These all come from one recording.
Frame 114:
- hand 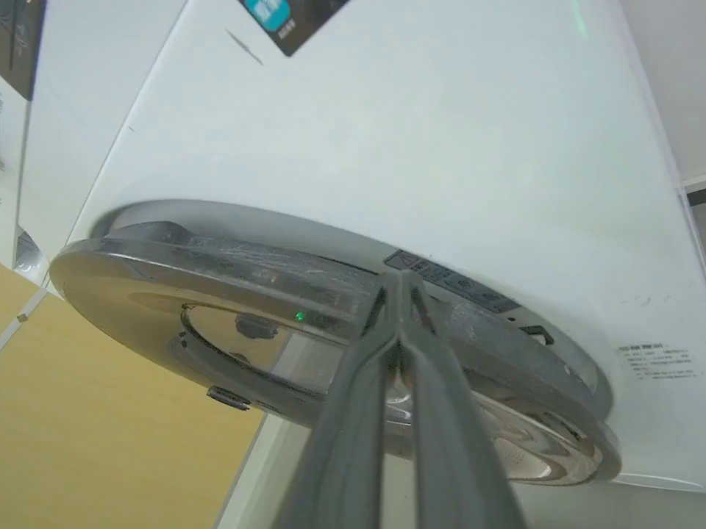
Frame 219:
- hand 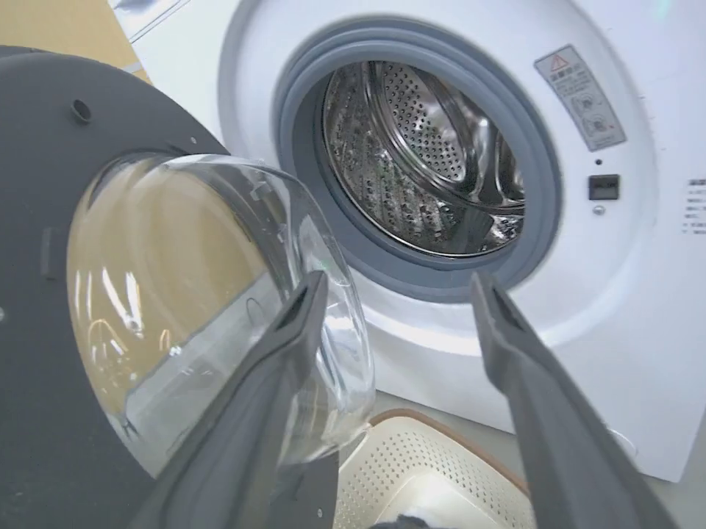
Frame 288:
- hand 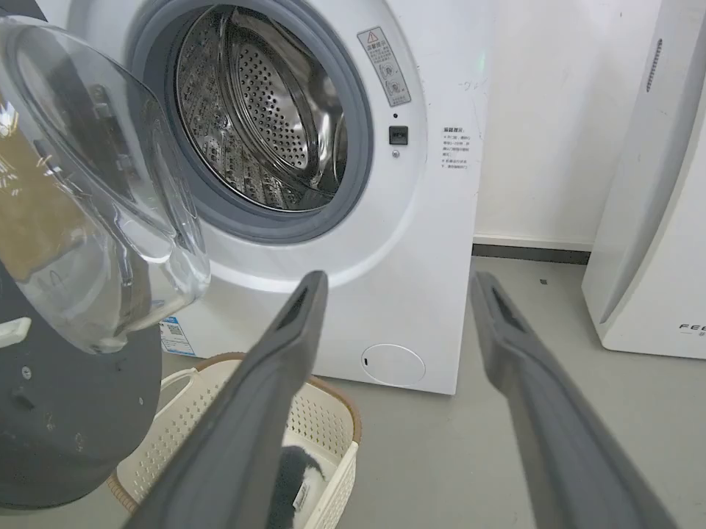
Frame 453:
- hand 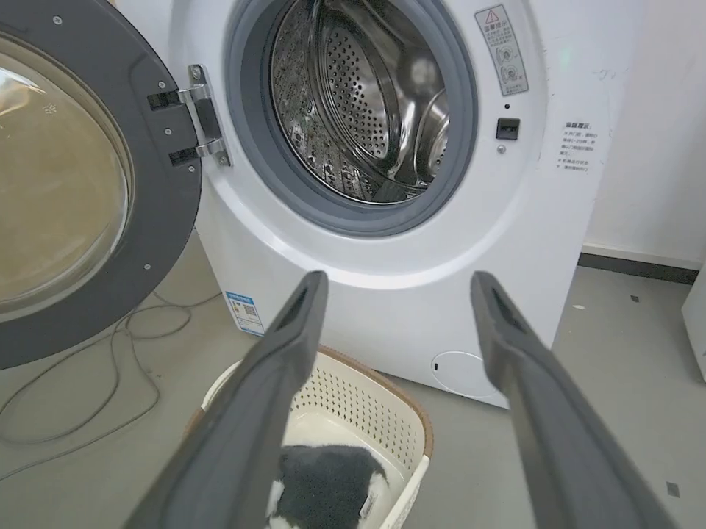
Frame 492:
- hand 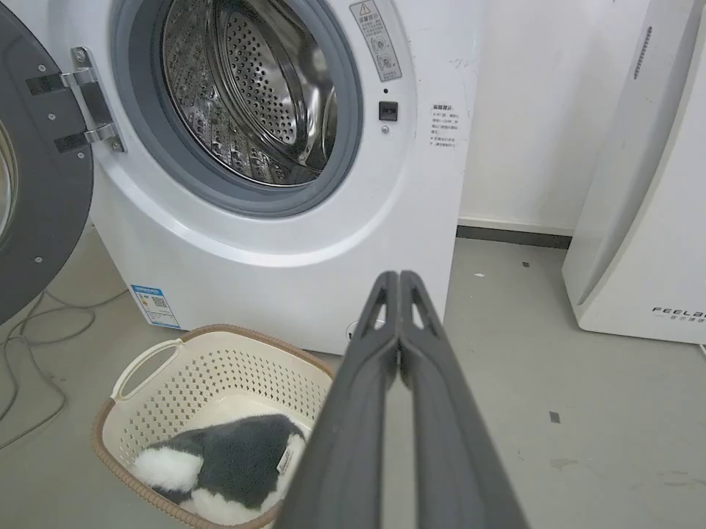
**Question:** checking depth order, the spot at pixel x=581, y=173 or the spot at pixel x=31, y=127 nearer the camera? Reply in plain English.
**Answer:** Comparing the spot at pixel x=581, y=173 and the spot at pixel x=31, y=127, the smaller distance from the camera belongs to the spot at pixel x=31, y=127.

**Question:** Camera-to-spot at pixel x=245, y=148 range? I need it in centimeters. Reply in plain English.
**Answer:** The spot at pixel x=245, y=148 has a depth from the camera of 82.1 cm.

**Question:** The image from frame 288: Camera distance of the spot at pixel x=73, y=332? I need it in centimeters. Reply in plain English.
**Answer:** The spot at pixel x=73, y=332 has a depth from the camera of 23.5 cm.

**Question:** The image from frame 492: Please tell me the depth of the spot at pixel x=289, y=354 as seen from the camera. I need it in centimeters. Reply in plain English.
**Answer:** The spot at pixel x=289, y=354 is at a depth of 57.6 cm.

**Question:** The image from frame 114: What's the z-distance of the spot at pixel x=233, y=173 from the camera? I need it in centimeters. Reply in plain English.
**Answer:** The distance between the lens and the spot at pixel x=233, y=173 is 16.3 cm.

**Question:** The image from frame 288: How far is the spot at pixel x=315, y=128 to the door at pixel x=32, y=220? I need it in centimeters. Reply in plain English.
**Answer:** Going straight from the spot at pixel x=315, y=128 to the door at pixel x=32, y=220 covers 68.5 cm.

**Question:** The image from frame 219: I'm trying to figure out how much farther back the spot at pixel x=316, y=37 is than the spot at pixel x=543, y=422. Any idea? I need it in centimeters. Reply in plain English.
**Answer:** Along the optical axis, the spot at pixel x=316, y=37 is offset behind the spot at pixel x=543, y=422 by 26.5 cm.

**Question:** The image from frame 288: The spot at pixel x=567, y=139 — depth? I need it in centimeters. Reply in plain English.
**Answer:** The depth of the spot at pixel x=567, y=139 is 77.9 cm.

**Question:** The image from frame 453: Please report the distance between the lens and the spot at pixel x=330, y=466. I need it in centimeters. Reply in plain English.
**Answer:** From where the picture was taken, the spot at pixel x=330, y=466 is about 44.7 cm away.

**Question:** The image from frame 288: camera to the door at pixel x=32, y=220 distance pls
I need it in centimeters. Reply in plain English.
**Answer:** The camera is separated from the door at pixel x=32, y=220 by 21.3 cm.

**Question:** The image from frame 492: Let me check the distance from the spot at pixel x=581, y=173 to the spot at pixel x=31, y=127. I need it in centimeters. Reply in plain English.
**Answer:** The Euclidean distance from the spot at pixel x=581, y=173 to the spot at pixel x=31, y=127 measures 102.8 cm.

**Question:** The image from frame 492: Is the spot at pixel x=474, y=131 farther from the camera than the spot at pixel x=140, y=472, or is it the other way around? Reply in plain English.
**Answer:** Of the pair the spot at pixel x=474, y=131 and the spot at pixel x=140, y=472, the one farther out is the spot at pixel x=474, y=131.

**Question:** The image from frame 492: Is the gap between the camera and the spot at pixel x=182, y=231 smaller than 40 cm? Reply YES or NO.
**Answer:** NO

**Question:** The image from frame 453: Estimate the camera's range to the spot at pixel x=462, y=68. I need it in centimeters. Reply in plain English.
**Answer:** The spot at pixel x=462, y=68 sits 34.6 cm from the camera.

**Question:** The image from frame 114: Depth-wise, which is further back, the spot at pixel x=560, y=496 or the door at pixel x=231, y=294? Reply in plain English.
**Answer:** Depth comparison of the spot at pixel x=560, y=496 and the door at pixel x=231, y=294: the farther is the spot at pixel x=560, y=496.

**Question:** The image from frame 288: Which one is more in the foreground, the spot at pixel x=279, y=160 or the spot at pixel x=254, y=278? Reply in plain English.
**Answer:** Of the spot at pixel x=279, y=160 and the spot at pixel x=254, y=278, the camera is closer to the spot at pixel x=254, y=278.

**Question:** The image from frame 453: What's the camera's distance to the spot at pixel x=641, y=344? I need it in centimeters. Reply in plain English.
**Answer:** The spot at pixel x=641, y=344 appears at a camera distance of 67.5 cm.

